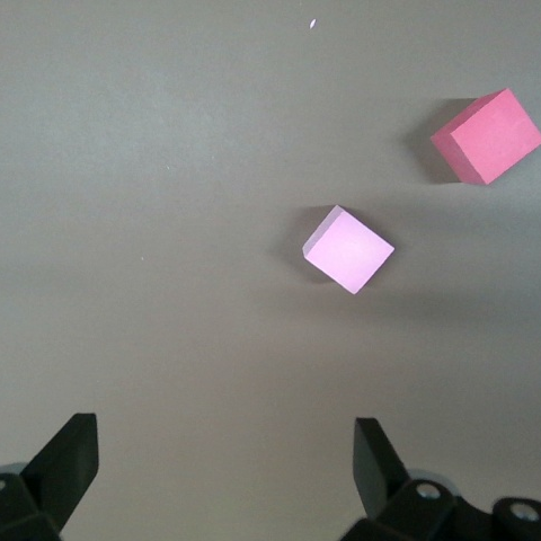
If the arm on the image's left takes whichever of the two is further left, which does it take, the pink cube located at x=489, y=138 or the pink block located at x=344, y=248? The pink block.
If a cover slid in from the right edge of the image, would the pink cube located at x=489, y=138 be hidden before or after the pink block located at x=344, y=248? Before.
